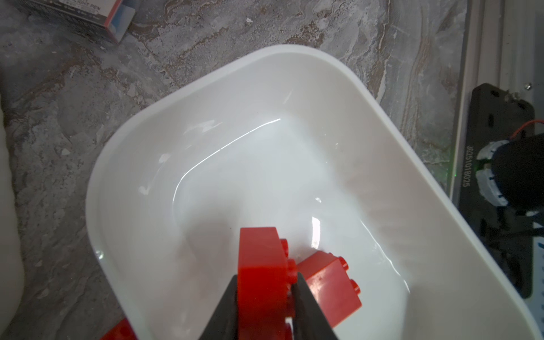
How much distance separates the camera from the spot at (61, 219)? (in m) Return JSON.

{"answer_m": 0.141}

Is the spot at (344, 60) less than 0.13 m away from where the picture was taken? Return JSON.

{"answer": false}

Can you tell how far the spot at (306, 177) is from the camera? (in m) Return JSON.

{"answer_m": 0.167}

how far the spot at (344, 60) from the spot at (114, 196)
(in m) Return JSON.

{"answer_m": 0.229}

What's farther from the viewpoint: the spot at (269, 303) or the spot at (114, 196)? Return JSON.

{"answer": "spot at (114, 196)"}

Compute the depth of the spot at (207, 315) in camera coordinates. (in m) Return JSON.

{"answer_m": 0.140}

